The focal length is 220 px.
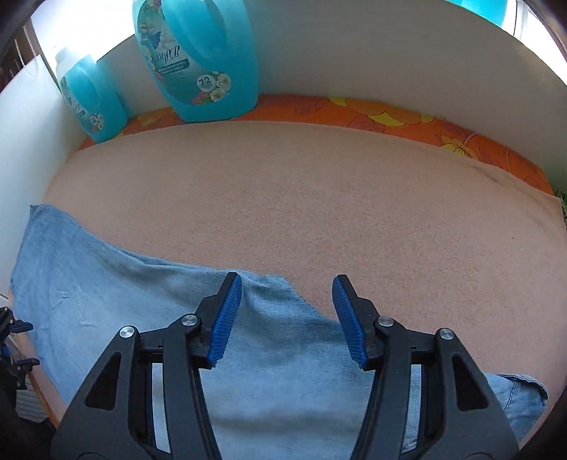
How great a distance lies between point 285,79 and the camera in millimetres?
251

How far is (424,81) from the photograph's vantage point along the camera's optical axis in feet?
0.606

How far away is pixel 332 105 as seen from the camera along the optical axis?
0.245 metres

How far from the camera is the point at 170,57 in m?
0.173

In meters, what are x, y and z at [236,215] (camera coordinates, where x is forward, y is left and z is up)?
(0.177, 0.038, 0.009)

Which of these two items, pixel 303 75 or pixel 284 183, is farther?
pixel 303 75

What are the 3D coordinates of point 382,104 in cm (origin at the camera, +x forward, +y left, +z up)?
(23.7, -13.1, 16.1)

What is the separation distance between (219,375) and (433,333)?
142mm

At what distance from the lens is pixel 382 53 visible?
0.178 metres

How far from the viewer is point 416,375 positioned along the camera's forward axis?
0.302ft

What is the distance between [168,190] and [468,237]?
28.5cm

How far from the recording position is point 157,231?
7.08 inches

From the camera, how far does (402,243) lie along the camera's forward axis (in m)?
0.146

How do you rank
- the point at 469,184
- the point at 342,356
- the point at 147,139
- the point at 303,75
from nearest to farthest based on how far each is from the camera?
the point at 342,356, the point at 469,184, the point at 303,75, the point at 147,139

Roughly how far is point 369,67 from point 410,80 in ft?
0.177

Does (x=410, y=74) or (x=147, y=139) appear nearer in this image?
(x=410, y=74)

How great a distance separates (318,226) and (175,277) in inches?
4.40

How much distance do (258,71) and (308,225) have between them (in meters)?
0.233

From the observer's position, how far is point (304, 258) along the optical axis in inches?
5.95

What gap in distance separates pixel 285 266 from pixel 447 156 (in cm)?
20.8

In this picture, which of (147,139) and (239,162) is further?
(147,139)

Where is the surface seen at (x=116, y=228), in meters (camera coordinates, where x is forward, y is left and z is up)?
(0.192, 0.183, -0.002)

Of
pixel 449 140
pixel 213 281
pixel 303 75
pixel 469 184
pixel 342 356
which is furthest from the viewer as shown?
pixel 303 75
